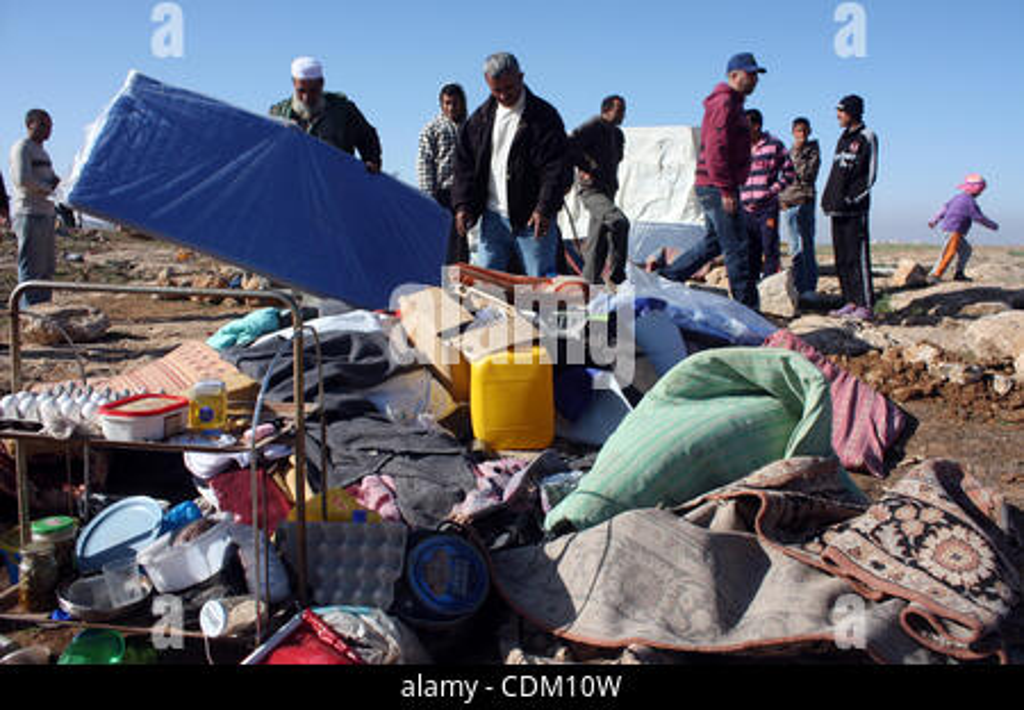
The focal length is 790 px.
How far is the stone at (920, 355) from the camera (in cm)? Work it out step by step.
Edges: (904, 350), (941, 359)
Actual size ≈ 24.2 cm
Size in the image = √((941 - 904)² + (359 - 350)²) = 38 px
Distance from the camera = focal length × actual size / size in the image = 790 × 24.2 / 38 = 503.1 cm
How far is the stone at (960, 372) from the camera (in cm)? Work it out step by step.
Edges: (932, 369), (983, 377)
Actual size ≈ 30.8 cm
Size in the image = √((983 - 932)² + (377 - 369)²) = 52 px
Distance from the camera = focal length × actual size / size in the image = 790 × 30.8 / 52 = 467.9 cm
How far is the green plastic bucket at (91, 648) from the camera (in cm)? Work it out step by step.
Edges: (62, 651), (126, 651)
Actual size ≈ 17.4 cm
Size in the image = 126 - 62 = 64 px
Distance from the camera = focal length × actual size / size in the image = 790 × 17.4 / 64 = 214.8 cm
